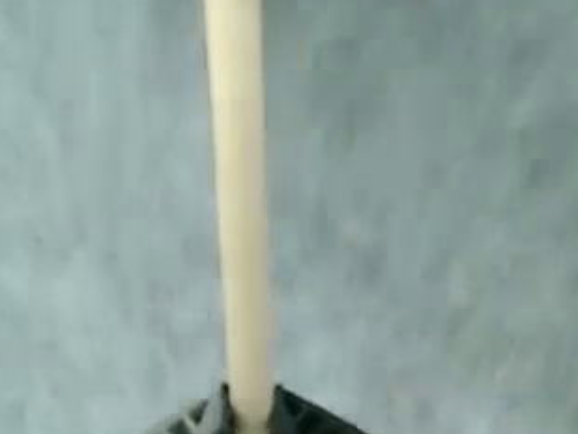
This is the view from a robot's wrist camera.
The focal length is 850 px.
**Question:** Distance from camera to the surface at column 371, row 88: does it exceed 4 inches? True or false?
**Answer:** True.

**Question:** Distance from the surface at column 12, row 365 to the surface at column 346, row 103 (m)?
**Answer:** They're about 0.106 metres apart.

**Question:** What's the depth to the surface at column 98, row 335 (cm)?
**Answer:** That's 20.9 centimetres.

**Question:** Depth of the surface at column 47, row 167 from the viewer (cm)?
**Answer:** The depth is 19.8 centimetres.

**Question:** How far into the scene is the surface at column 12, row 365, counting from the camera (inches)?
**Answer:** That's 8.4 inches.

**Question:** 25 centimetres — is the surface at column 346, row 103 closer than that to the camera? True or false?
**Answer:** True.

